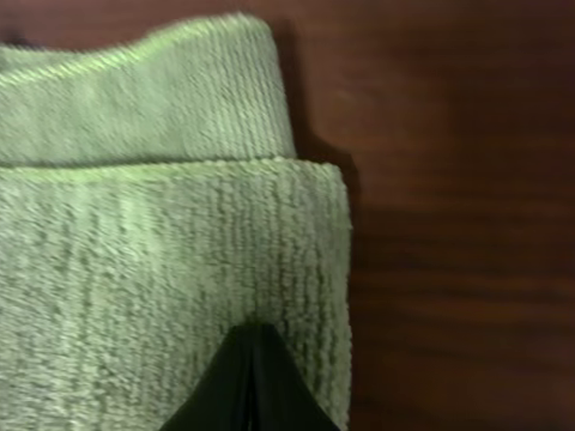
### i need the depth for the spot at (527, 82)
Close to 11.5 cm.

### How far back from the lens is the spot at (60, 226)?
Depth: 10.9 cm.

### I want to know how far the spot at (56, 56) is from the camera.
Estimated at 12.3 cm.

